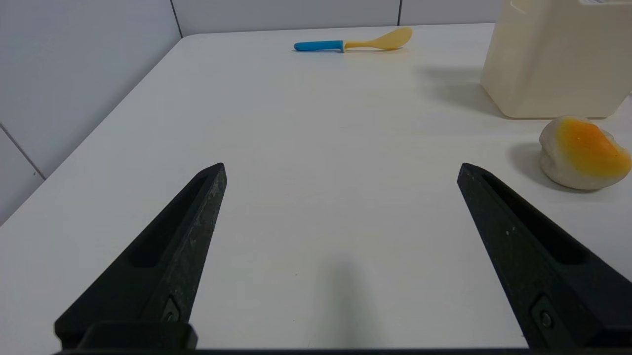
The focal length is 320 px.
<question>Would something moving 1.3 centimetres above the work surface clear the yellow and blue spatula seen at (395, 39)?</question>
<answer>No</answer>
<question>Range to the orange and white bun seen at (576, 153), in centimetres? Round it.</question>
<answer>About 23 centimetres</answer>
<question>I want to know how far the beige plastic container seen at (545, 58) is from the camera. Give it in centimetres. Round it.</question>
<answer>About 28 centimetres</answer>
